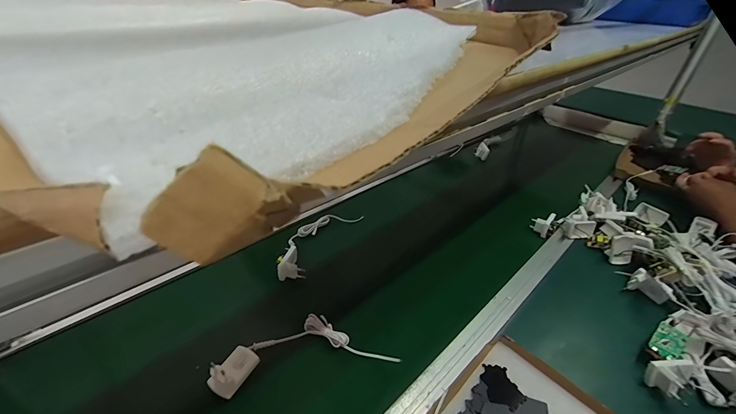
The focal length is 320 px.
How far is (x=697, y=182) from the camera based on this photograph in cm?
83.3

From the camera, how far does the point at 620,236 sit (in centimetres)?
66.2

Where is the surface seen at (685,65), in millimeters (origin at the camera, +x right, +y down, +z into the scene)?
(957, -425, 966)

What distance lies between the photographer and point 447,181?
1.87 m

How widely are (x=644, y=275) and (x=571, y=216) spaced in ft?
0.62

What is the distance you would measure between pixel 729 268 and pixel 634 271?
23.8cm

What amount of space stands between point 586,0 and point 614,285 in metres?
0.57

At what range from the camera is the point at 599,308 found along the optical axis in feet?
1.93

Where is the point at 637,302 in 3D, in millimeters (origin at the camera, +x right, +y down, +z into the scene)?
(500, 176, 594)

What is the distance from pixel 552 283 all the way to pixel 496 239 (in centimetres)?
14.1

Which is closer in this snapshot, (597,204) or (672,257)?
(672,257)

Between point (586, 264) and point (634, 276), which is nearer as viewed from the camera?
point (634, 276)

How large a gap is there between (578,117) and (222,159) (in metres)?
1.70

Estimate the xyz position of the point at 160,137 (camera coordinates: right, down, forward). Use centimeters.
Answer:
(-6.6, -2.2, 10.1)

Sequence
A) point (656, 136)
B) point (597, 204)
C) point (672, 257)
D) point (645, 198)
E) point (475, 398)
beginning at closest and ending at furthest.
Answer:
point (475, 398) → point (672, 257) → point (597, 204) → point (645, 198) → point (656, 136)

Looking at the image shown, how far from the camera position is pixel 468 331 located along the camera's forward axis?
20.46 inches

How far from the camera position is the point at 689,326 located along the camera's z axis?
1.717 feet

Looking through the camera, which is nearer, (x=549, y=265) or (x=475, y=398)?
(x=475, y=398)

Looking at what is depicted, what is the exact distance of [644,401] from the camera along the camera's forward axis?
0.45 metres

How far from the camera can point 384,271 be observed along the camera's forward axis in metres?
0.72

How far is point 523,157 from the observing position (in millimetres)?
1401

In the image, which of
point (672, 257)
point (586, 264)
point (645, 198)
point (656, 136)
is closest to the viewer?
point (672, 257)

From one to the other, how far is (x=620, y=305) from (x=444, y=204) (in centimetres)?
147.1
